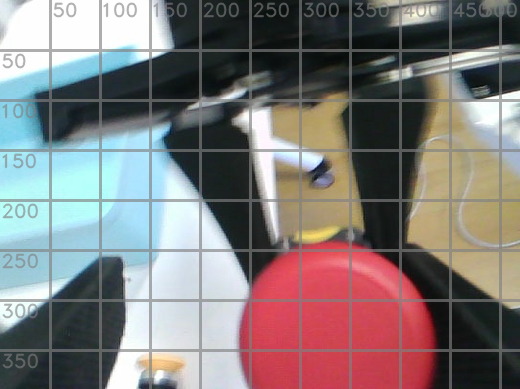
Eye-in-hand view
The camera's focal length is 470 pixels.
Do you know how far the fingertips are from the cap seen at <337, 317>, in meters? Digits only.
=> 0.032
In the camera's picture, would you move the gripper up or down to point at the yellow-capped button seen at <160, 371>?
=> down
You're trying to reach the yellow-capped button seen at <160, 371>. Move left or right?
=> left
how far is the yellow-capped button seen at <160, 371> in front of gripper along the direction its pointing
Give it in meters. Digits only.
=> 0.151
